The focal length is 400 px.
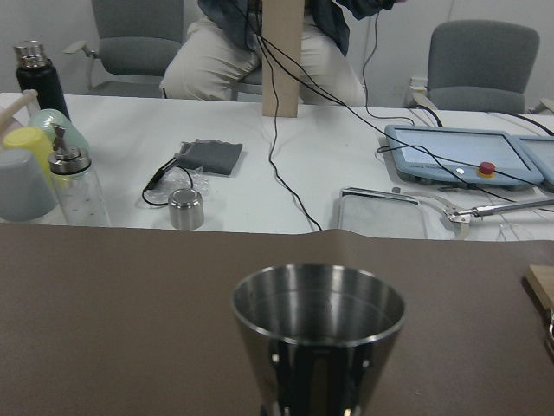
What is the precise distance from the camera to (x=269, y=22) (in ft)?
3.06

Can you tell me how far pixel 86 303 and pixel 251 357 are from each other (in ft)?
0.95

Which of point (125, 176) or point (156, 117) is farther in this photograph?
point (156, 117)

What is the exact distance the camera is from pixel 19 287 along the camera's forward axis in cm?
43.5

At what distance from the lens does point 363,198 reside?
72.6 cm

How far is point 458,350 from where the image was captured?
1.305 ft

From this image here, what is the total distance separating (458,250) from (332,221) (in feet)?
0.80

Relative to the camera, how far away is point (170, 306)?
1.395 ft

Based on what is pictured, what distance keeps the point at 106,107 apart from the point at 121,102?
0.146 feet

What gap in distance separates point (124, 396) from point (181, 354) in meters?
0.06

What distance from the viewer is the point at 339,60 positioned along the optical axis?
130.2 cm

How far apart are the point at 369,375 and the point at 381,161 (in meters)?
0.76

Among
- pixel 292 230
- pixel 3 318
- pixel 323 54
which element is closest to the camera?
pixel 3 318

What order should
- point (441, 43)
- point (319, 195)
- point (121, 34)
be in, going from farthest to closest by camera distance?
point (121, 34), point (441, 43), point (319, 195)

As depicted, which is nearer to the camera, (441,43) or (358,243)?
(358,243)

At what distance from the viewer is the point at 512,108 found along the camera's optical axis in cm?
167.2

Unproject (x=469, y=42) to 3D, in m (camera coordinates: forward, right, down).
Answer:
(1.581, 0.756, -0.662)

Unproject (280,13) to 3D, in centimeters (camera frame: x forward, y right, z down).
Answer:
(92.1, 0.6, -45.0)

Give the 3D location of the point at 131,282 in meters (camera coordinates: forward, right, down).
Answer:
(0.447, -0.163, 0.081)

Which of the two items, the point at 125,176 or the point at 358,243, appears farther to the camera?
the point at 125,176

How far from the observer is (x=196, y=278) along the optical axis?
45.8 centimetres

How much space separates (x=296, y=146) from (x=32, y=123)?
1.749 ft

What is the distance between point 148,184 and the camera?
74.1cm
